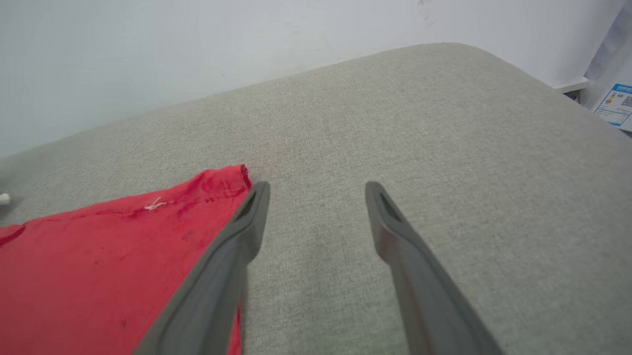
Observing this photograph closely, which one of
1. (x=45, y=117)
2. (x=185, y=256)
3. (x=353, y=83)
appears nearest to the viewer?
(x=185, y=256)

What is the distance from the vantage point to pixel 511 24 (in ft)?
1.680

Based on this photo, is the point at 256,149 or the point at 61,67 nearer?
the point at 256,149

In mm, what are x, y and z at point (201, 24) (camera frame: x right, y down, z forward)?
(-208, -277, 435)

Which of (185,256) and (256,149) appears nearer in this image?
(185,256)

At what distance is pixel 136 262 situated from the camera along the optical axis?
16.5 centimetres

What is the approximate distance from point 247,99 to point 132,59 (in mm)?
323

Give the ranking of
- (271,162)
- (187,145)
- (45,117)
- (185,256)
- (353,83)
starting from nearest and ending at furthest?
(185,256), (271,162), (187,145), (353,83), (45,117)

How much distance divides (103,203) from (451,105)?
0.336 meters

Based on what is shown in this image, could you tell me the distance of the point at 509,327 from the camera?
11.4 centimetres

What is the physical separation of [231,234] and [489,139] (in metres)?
0.213

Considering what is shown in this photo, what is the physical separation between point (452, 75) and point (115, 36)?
56.2cm

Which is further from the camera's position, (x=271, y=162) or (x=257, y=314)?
(x=271, y=162)

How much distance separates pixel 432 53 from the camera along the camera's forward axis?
0.325m

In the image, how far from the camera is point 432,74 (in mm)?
279

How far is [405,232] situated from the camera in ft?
0.255

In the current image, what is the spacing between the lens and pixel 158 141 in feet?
0.913

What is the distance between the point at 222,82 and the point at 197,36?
95mm

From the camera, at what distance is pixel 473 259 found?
0.137m

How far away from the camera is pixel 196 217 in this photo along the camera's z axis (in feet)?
0.596

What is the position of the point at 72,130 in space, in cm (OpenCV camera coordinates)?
(-55.1, -10.1, 52.7)

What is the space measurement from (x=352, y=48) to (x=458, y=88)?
0.317 m

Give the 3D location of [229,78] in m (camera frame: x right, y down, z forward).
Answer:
(-0.180, -0.205, 0.510)
